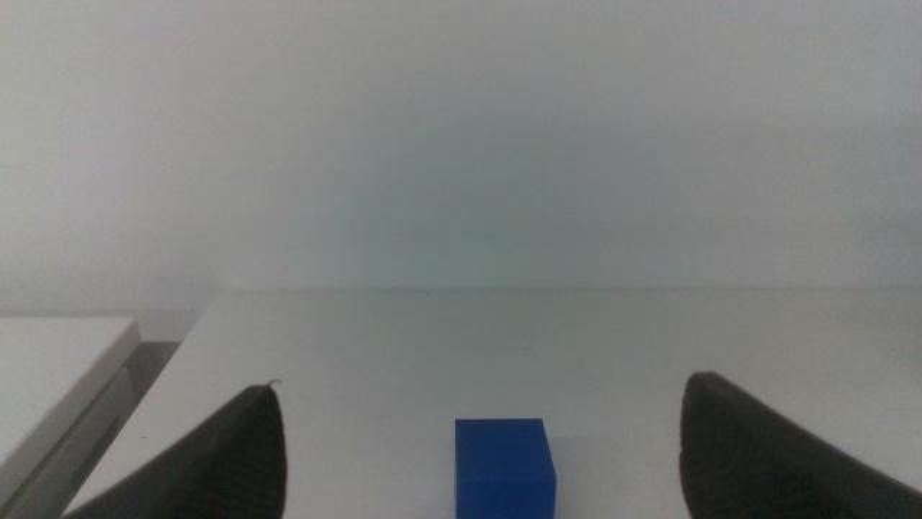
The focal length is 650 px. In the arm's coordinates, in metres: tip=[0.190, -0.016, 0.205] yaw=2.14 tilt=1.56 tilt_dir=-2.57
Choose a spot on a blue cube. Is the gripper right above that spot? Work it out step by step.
Blue cube: pixel (504, 466)
Going straight down, the gripper lands: below the image
Offset right in the image: about 0.023 m
Offset up in the image: about 0.169 m
Image right, in the arm's axes = (cos(yaw), sin(yaw)) = (cos(2.14), sin(2.14)) = (-0.539, 0.842)
Image up, in the arm's axes = (-sin(yaw), cos(yaw)) = (-0.842, -0.539)
Move = offset right * image right + offset up * image up = 0.023 * (-0.539, 0.842) + 0.169 * (-0.842, -0.539) = (-0.155, -0.072) m
Target = tip + move = (0.190, -0.016) + (-0.155, -0.072) = (0.035, -0.088) m
Distance to move = sqrt((-0.155)^2 + (-0.072)^2) = 0.171 m
Lined up (within 0.02 m)? 0.171 >= 0.02, so no
